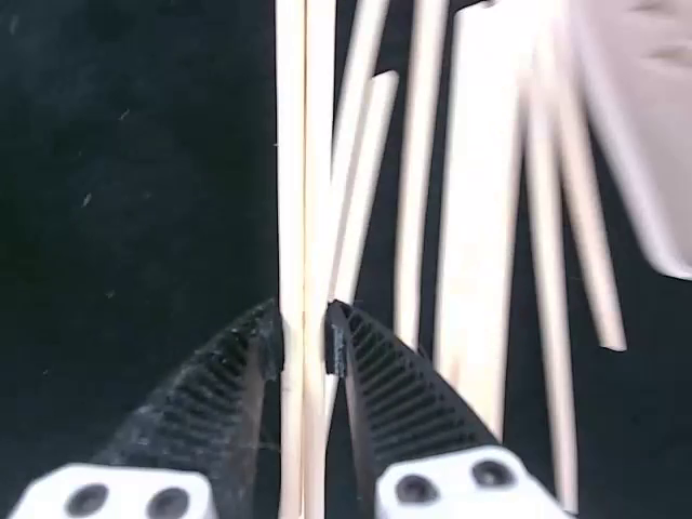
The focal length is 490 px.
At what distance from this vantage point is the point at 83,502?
0.072 meters

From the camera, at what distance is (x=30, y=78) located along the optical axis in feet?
0.532

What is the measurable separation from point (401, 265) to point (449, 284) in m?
0.020

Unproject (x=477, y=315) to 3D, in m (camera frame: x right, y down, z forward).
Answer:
(0.051, 0.023, 0.183)

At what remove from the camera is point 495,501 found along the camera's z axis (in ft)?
0.241

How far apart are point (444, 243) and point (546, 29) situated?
86 millimetres

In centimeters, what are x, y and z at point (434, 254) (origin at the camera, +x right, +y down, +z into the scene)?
(3.5, 0.1, 18.1)

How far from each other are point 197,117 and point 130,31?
0.035 metres

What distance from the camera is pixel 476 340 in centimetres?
18.3

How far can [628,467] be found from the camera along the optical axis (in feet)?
0.629

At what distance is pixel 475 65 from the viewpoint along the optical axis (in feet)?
0.588

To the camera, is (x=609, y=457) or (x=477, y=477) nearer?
(x=477, y=477)

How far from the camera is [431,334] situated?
7.12 inches

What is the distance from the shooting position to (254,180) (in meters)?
0.171

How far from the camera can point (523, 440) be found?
0.613 ft

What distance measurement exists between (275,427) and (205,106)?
112 millimetres

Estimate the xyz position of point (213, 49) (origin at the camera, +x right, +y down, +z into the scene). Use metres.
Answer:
(-0.043, -0.070, 0.169)

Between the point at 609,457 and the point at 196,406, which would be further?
the point at 609,457

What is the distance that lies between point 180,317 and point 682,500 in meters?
0.210

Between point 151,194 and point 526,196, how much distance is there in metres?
0.135

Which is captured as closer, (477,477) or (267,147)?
(477,477)
